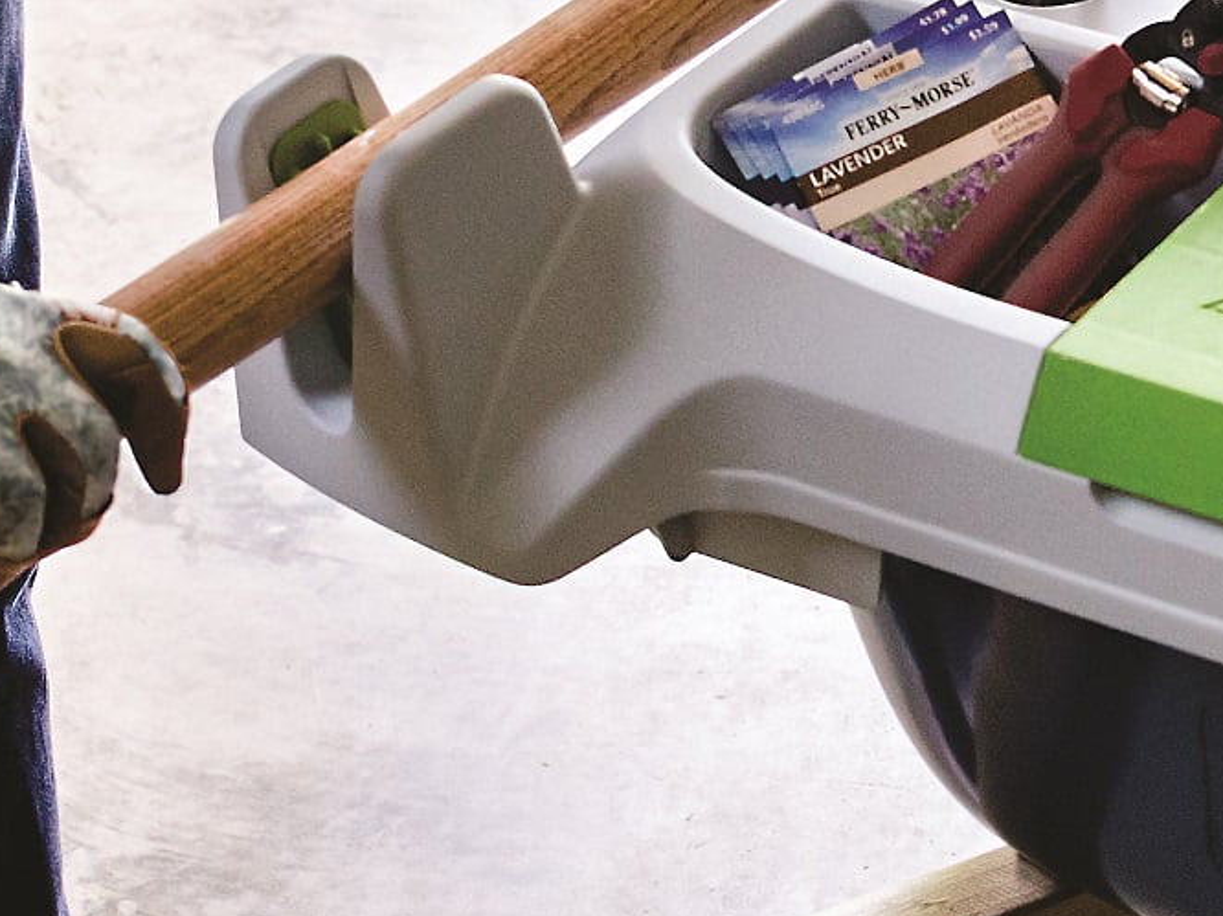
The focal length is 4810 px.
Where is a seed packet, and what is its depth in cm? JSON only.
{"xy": [895, 127], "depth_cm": 149.0}
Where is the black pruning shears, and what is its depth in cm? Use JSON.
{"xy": [1139, 118], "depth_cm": 146.5}
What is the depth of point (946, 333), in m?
1.390
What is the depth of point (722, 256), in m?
1.429
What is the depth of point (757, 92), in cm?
150.1
